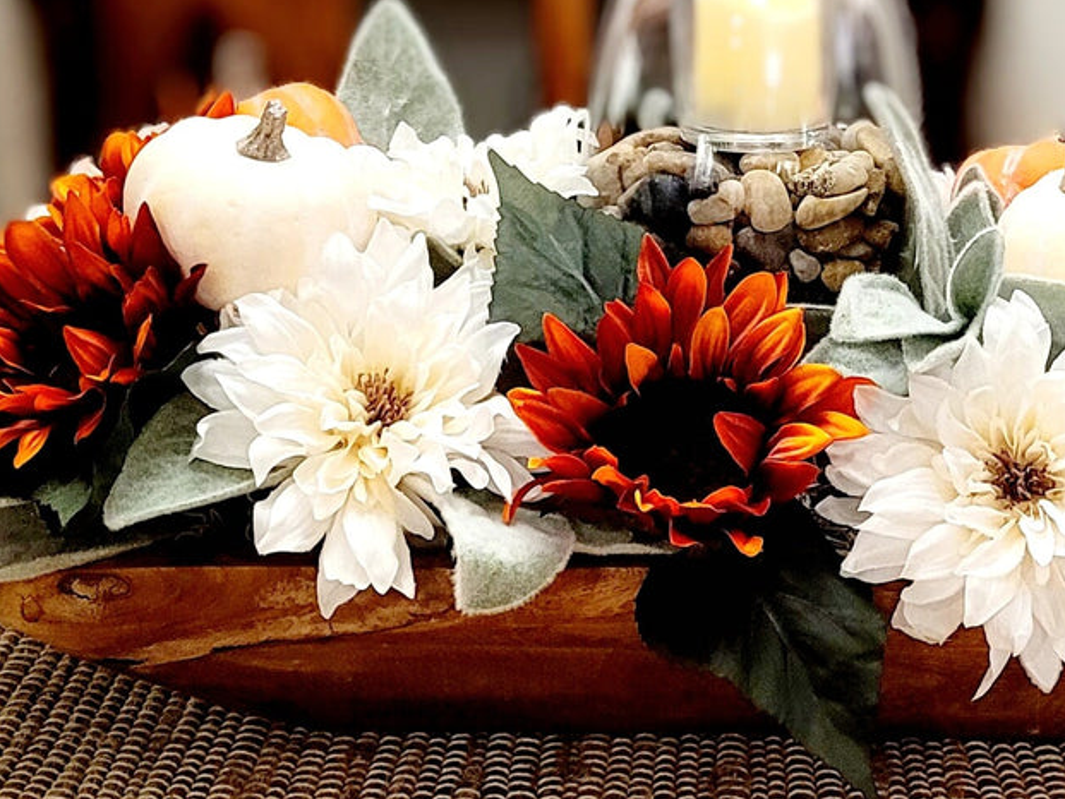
spatial distance the fall floral arrangement near [769, 408] to the glass hurricane candle holder near [752, 23]: 33.2cm
viewer distance to the fall floral arrangement near [769, 408]: 74.0cm
breadth of the white pumpkin near [249, 201]: 7.4cm
